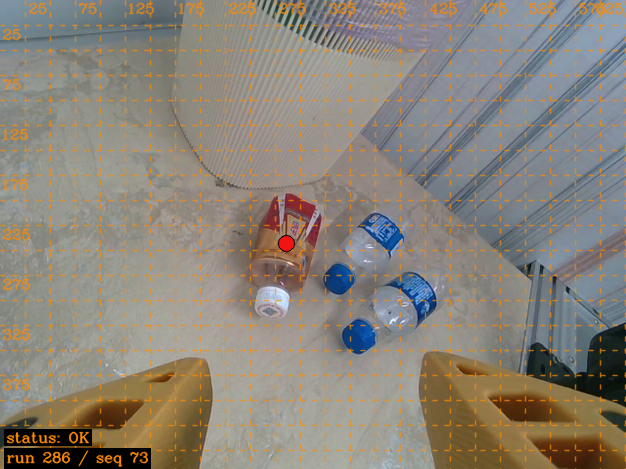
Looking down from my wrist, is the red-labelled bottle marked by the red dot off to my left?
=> yes
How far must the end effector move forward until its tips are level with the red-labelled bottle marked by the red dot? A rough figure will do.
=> 0.25 m
